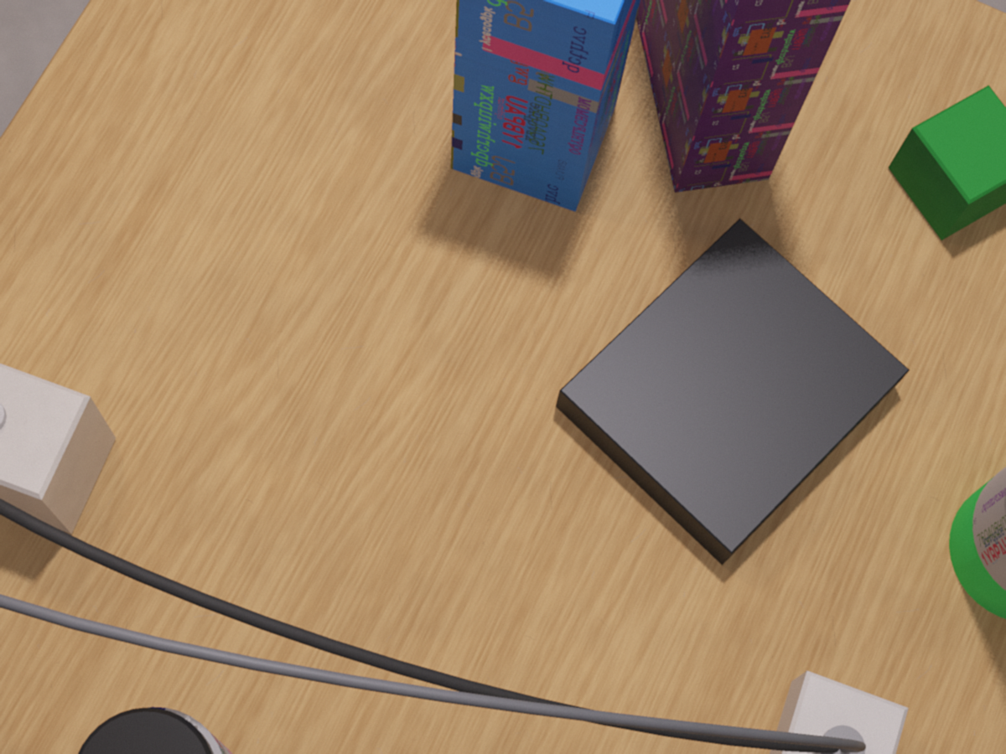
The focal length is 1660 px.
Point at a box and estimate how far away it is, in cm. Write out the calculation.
Position in the image: (730, 389)
Opposite edges: (635, 483), (821, 291)
Size in the image = √((821 - 635)² + (483 - 291)²) = 267 px
Real size ≈ 14.2 cm
Depth = focal length × real size / size in the image = 1660 × 14.2 / 267 = 88.3 cm
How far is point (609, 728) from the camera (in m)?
0.83
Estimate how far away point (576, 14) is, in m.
0.73
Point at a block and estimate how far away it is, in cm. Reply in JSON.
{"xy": [956, 162], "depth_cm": 88.1}
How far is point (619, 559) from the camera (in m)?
0.86
